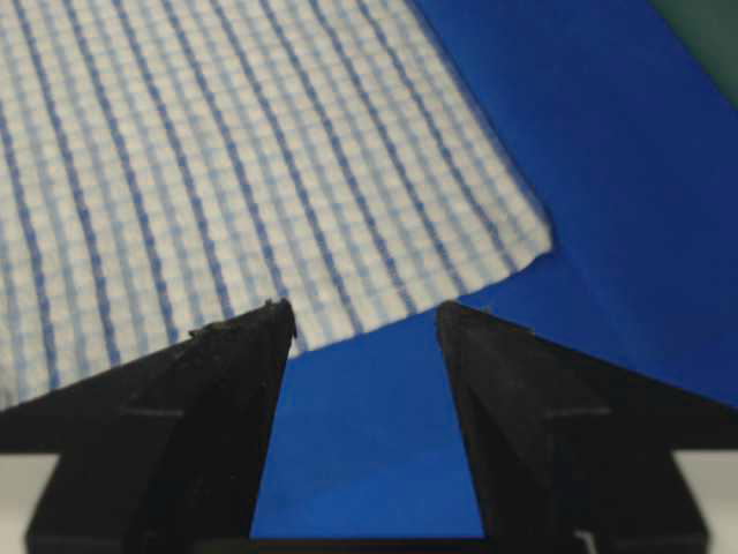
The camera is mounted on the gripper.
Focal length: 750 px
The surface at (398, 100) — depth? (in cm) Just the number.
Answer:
41.3
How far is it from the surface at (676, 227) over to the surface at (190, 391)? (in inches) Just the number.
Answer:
13.4
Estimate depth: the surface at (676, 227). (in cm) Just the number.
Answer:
38.1
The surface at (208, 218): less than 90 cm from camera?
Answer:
Yes.
